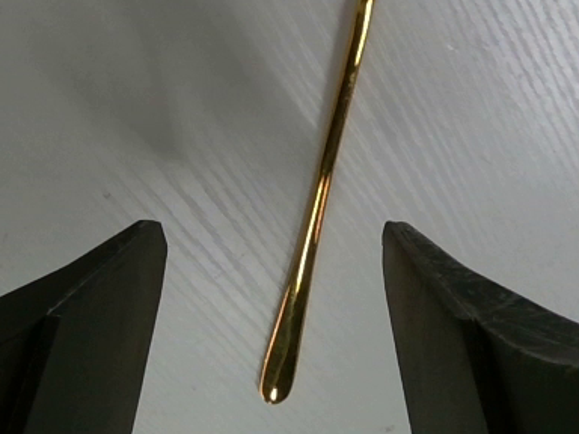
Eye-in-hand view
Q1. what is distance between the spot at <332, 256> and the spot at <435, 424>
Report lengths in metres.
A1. approximately 0.090 metres

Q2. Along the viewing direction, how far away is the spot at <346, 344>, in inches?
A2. approximately 8.0 inches

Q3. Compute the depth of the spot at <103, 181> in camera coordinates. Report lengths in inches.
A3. approximately 6.7 inches

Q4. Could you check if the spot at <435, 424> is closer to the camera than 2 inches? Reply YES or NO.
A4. NO

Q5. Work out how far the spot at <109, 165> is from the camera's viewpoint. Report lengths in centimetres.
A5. approximately 16.7 centimetres

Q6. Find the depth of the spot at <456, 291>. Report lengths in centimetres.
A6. approximately 9.6 centimetres

